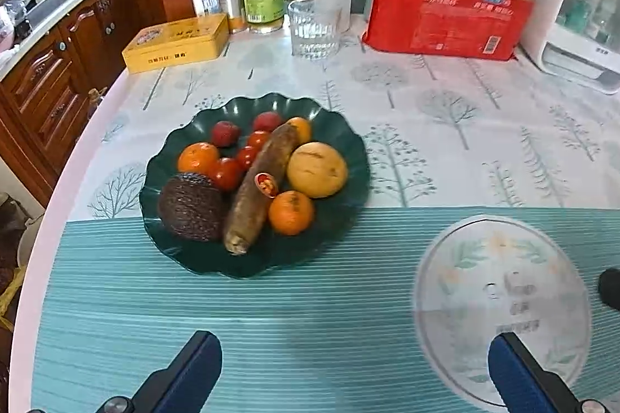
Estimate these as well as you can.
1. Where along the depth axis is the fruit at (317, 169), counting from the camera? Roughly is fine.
0.30 m
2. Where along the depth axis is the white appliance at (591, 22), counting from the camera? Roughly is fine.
0.42 m
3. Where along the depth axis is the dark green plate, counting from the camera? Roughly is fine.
0.30 m
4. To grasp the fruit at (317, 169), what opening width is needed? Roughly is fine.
0.06 m
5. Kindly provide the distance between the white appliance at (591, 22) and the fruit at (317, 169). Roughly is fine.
0.61 m
